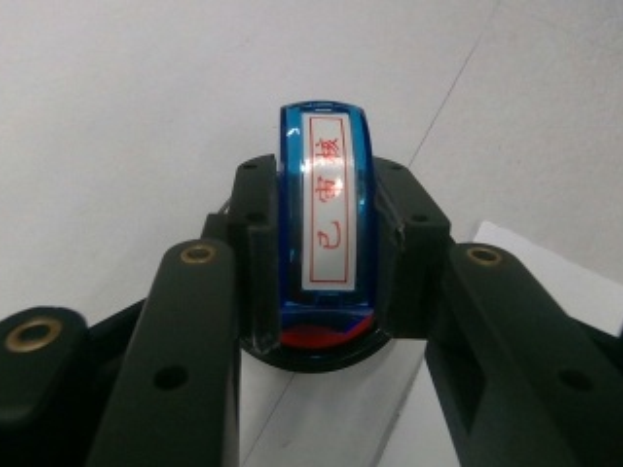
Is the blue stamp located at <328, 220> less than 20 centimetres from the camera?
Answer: Yes
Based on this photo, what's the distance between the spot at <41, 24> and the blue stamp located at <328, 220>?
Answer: roughly 17.2 centimetres
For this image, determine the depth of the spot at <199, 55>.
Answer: 17.6 centimetres from the camera.
